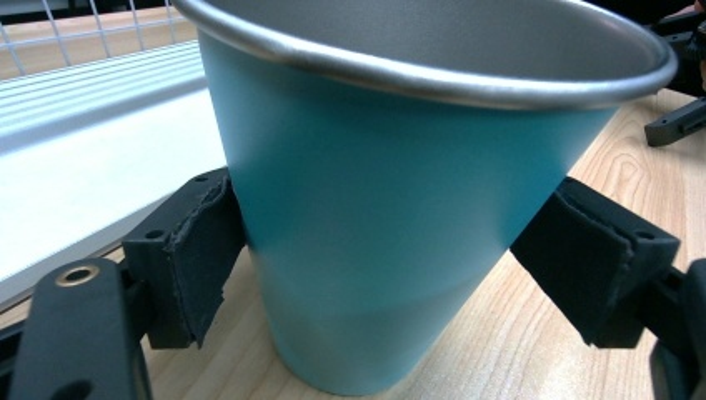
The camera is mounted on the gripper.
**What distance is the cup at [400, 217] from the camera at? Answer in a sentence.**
In camera coordinates, the cup at [400, 217] has a depth of 5.6 cm.

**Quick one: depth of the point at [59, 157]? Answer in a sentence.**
The camera is separated from the point at [59, 157] by 16.9 cm.

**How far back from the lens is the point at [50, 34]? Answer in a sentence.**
From where the picture was taken, the point at [50, 34] is about 30.6 cm away.

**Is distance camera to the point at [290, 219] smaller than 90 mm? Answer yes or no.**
Yes

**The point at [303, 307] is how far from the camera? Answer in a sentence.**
From the viewpoint of this photo, the point at [303, 307] is 8.1 cm away.

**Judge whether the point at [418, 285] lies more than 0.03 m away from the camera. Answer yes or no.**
Yes

